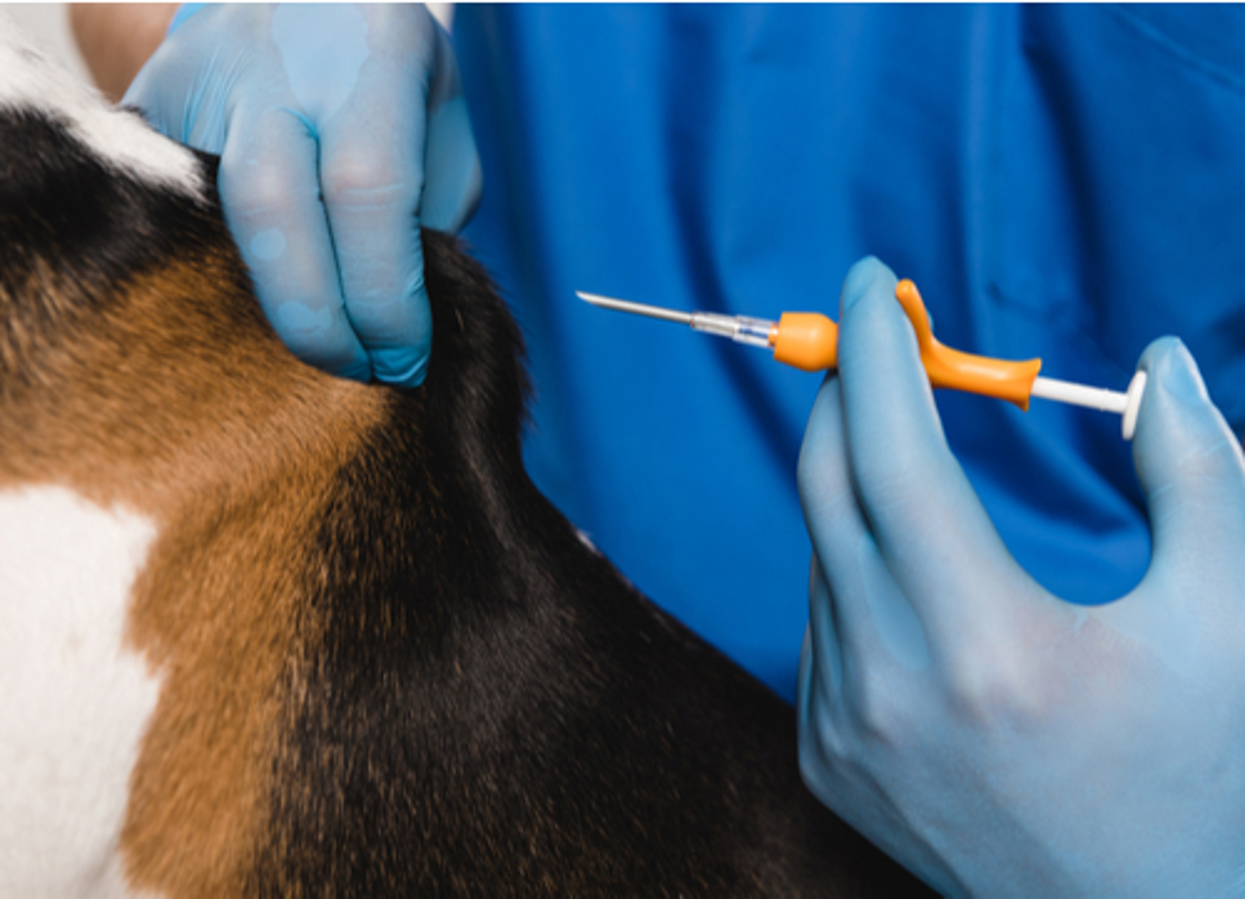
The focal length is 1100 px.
What is the real-world size of the syringe at (939,359) at its longest?
12.3cm
Any idea how wide the syringe at (939,359) is?
2.1cm
How far is the syringe at (939,359) from me, looking through this camera?
23.8cm
